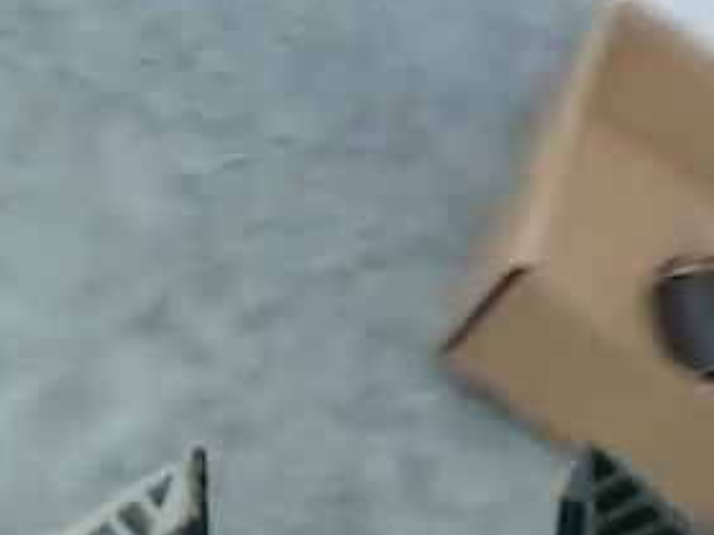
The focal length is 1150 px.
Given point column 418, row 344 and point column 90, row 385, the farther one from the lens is point column 418, row 344.
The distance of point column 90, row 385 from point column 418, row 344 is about 8.7 cm.
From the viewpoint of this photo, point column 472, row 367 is 28.7 cm away.
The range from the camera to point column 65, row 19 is 28.7 cm.
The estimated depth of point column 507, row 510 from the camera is 26.3 cm.
